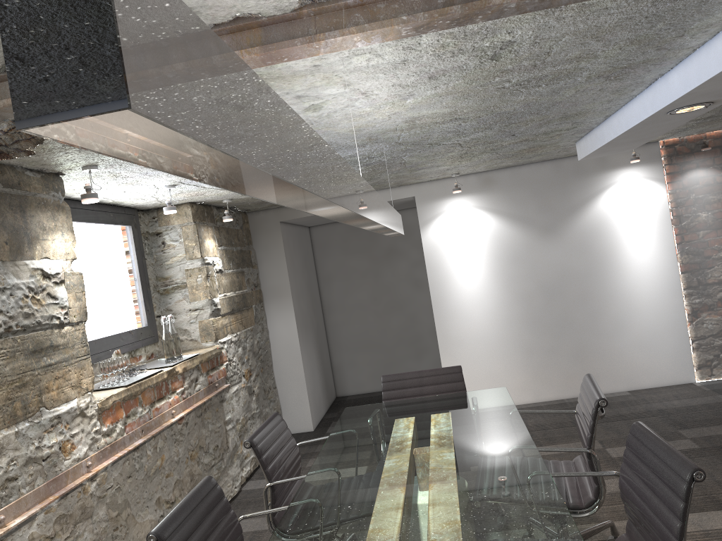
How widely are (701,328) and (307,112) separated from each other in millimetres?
4199

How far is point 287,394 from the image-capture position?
5953 millimetres

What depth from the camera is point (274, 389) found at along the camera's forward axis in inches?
231

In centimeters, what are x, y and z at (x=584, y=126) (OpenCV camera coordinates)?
(143, -93, 402)

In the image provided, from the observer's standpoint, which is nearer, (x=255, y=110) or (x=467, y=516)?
(x=255, y=110)

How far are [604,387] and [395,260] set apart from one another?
8.64ft

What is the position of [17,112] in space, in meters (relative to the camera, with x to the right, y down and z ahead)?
(-0.21, -0.09, 0.37)

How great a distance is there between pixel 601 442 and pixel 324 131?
9.82 ft

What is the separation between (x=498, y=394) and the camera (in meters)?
3.31

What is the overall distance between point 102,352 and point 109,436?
863 mm

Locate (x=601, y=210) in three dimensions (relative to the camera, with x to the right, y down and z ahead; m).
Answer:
(2.14, -0.54, 5.56)

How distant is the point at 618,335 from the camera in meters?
5.57

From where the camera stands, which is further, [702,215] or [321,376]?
[321,376]

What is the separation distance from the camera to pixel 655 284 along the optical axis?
217 inches

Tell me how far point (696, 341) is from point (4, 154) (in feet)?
17.3

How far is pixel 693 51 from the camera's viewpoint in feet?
8.34

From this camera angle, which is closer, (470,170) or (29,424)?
(29,424)

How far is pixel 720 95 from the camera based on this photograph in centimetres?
288

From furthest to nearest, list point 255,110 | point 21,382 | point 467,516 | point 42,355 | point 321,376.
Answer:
point 321,376, point 42,355, point 21,382, point 467,516, point 255,110

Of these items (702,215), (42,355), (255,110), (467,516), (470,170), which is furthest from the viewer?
(470,170)

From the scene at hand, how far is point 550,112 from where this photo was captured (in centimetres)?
336

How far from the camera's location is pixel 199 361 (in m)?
4.17

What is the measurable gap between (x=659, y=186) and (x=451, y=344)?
230 centimetres
